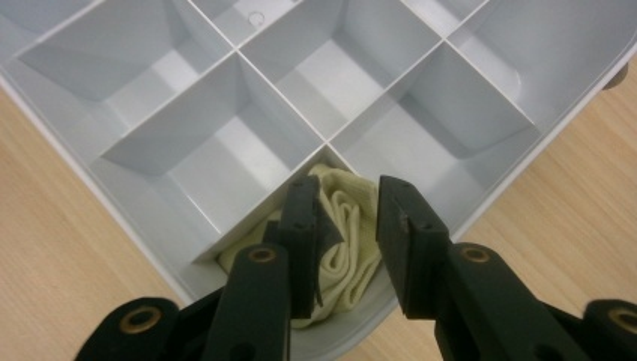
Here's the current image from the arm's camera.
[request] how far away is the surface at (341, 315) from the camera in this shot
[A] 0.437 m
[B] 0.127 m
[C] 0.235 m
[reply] B
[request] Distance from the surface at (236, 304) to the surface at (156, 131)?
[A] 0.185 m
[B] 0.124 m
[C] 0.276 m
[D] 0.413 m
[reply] B
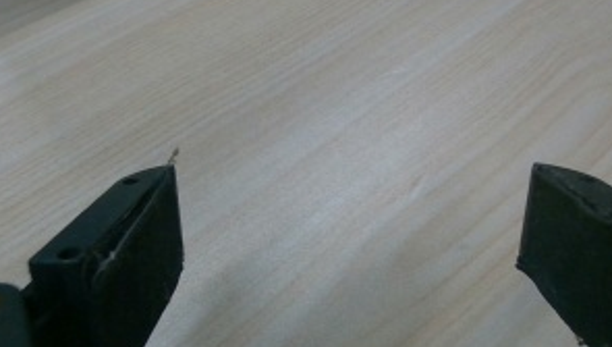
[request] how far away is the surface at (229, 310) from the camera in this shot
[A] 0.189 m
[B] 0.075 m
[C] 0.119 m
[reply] C
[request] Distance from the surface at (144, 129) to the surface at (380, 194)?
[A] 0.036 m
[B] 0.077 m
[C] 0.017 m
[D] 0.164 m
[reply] B
